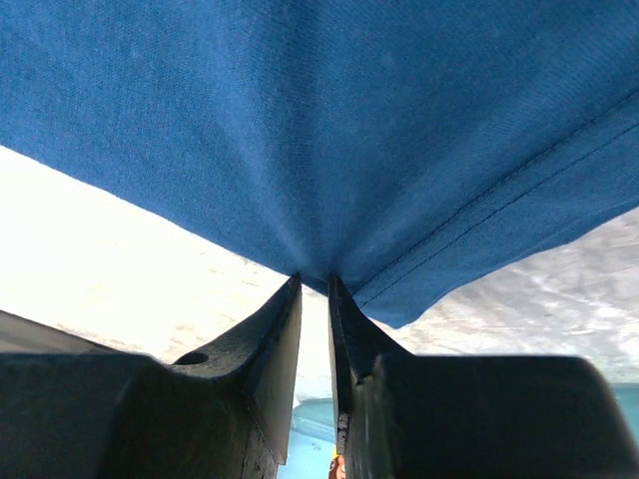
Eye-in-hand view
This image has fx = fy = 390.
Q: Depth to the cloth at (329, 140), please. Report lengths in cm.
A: 9.6 centimetres
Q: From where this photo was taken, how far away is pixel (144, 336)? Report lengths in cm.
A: 24.9 centimetres
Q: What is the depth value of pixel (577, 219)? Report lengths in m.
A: 0.103 metres
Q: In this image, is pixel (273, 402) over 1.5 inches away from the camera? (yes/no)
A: Yes
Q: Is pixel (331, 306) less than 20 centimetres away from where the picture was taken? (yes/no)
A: Yes
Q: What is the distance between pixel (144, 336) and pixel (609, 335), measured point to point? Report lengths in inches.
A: 9.8 inches
